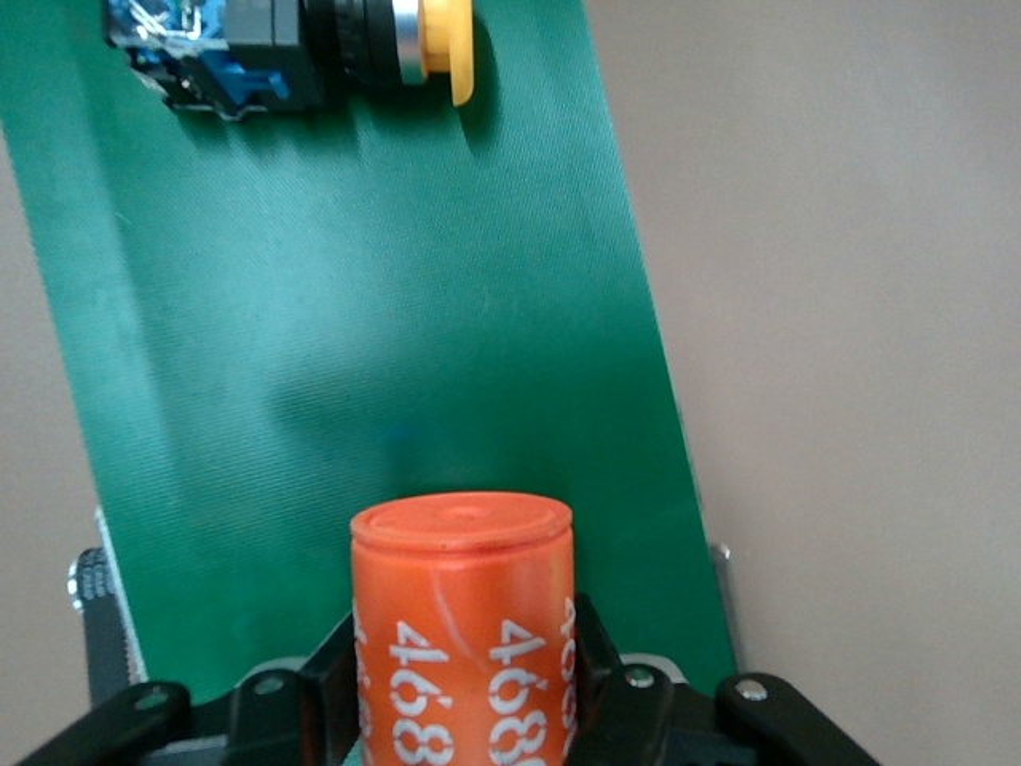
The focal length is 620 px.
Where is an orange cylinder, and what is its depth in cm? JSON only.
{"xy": [463, 575], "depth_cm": 10.8}
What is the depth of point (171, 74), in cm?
13.9
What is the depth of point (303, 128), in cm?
15.7
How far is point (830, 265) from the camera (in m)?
0.261
